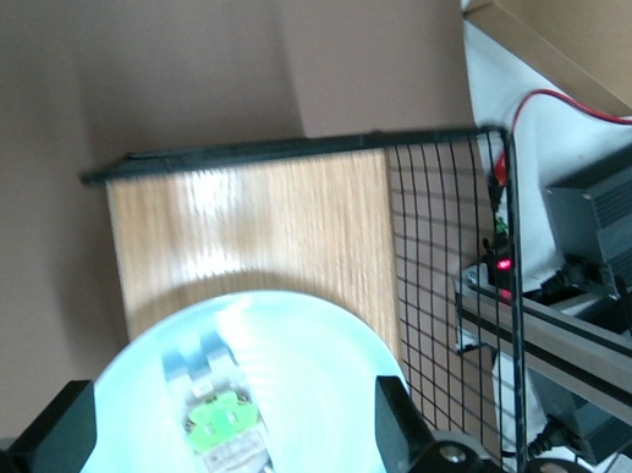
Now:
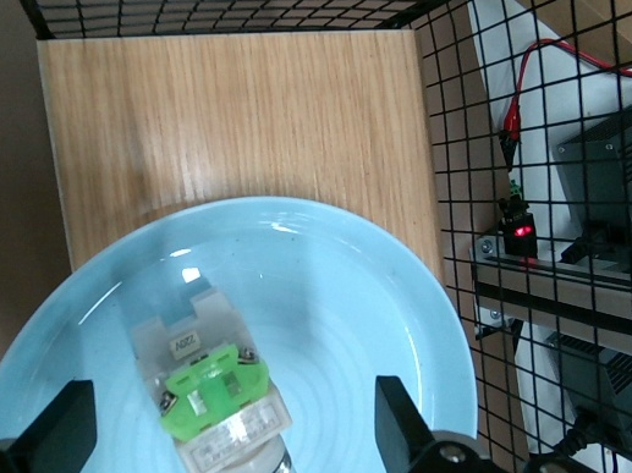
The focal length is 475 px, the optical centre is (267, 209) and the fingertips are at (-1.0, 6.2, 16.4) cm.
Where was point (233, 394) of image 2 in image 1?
[232, 424]
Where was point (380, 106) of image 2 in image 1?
[353, 211]
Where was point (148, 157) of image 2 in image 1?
[181, 256]
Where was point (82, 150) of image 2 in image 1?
[136, 253]
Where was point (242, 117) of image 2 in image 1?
[248, 225]
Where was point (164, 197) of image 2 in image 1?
[192, 282]
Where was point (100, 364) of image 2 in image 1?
[146, 395]
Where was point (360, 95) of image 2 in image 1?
[337, 204]
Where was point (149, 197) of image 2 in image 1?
[182, 283]
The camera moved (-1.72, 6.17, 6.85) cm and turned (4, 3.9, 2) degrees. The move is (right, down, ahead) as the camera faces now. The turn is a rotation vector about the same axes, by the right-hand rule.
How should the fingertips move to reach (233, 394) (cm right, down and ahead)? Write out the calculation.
Match in image 1: (232, 424)
Lens distortion: small
Corrected for the turn = (232, 424) rotated by (-4, -3.9, -2) degrees = (206, 469)
Parallax in y = 469 - 394 = 75 px
Pixels from centre = 469 - 209 = 260 px
Depth = (focal length * move down - pixels from centre * move ahead) / parallax = (475 * 6.17 - 260 * 6.85) / 75 = (2930.75 - 1781) / 75 = 1149.75 / 75 = 15.3 cm
Right of the camera = (x - centre x) * depth / focal length = (233 - 267) * 15.3 / 475 = -1.1 cm
Down from the camera = (y - centre y) * depth / focal length = (394 - 209) * 15.3 / 475 = 6.0 cm
From the fingertips = (right, down, depth) - fingertips = (-1.1, 6.0, 15.3) - (-1.0, 6.2, 16.4) = (-0.1, -0.2, -1.1) cm
If I closed now, would that point be between the fingertips? yes
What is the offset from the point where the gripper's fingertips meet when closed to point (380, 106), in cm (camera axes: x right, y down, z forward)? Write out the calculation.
Match in image 1: (353, 211)
Lens distortion: small
Corrected for the turn = (353, 211) rotated by (-4, -3.9, -2) degrees = (321, 242)
Parallax in y = 242 - 106 = 136 px
Pixels from centre = 242 - 209 = 33 px
Depth = (focal length * move down - pixels from centre * move ahead) / parallax = (475 * 6.17 - 33 * 6.85) / 136 = (2930.75 - 226.05) / 136 = 2704.7 / 136 = 19.9 cm
Right of the camera = (x - centre x) * depth / focal length = (380 - 267) * 19.9 / 475 = 4.7 cm
Down from the camera = (y - centre y) * depth / focal length = (106 - 209) * 19.9 / 475 = -4.3 cm
From the fingertips = (right, down, depth) - fingertips = (4.7, -4.3, 19.9) - (-1.0, 6.2, 16.4) = (5.7, -10.5, 3.5) cm
If I closed now, would that point be between the fingertips? no
